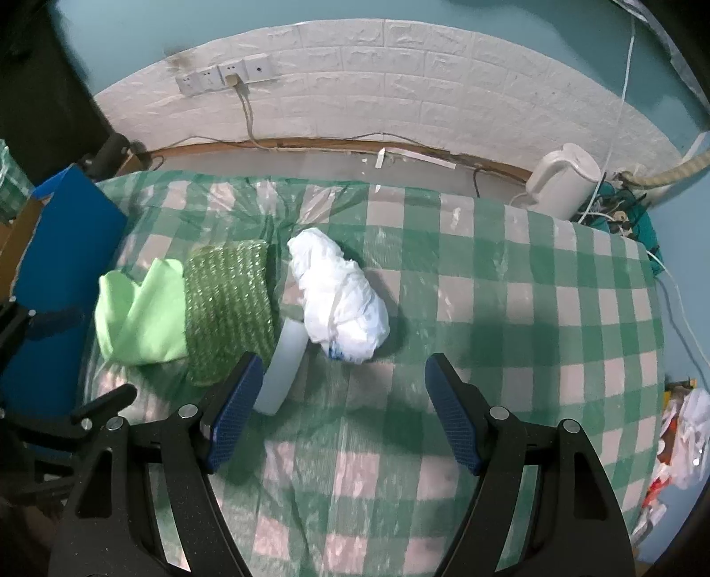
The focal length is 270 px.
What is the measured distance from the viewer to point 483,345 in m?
0.184

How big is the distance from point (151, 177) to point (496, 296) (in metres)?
0.380

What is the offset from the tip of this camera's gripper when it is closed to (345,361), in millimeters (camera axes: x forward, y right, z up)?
(59, 0, -15)

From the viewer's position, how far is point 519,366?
175 mm

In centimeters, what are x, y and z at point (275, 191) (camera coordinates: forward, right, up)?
(21.8, -5.8, 8.1)

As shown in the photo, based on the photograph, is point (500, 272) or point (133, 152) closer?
point (500, 272)

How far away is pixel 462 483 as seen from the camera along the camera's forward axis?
14.7cm

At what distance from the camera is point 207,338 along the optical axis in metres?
0.180

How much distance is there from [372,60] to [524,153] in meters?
0.486

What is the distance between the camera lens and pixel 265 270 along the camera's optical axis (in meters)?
0.201

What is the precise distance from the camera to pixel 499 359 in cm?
17.9

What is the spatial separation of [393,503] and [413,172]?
0.755m

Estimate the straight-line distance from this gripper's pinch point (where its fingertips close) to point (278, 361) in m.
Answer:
0.064

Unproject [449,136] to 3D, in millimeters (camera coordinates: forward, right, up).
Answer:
(634, 293, 418)

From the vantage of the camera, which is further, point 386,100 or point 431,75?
point 386,100

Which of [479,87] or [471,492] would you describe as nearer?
[471,492]

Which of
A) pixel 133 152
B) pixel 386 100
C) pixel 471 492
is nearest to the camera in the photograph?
pixel 471 492

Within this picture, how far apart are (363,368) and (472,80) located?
2.197ft

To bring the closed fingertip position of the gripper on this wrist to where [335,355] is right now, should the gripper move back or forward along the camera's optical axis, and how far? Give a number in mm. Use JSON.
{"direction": "forward", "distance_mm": 43}

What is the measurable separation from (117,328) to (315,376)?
0.569ft

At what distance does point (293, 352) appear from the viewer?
0.175m

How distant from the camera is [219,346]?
0.587ft

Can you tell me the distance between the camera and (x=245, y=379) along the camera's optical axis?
9.2 cm

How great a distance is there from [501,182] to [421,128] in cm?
28.6

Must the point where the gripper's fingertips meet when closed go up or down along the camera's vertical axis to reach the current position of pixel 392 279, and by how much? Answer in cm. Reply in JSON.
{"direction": "up", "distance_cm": 4.3}

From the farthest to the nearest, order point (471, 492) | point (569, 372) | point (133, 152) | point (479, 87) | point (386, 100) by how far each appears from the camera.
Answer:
point (133, 152) → point (386, 100) → point (479, 87) → point (569, 372) → point (471, 492)

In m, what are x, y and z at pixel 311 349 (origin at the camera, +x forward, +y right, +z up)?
(0.192, -0.023, -0.044)
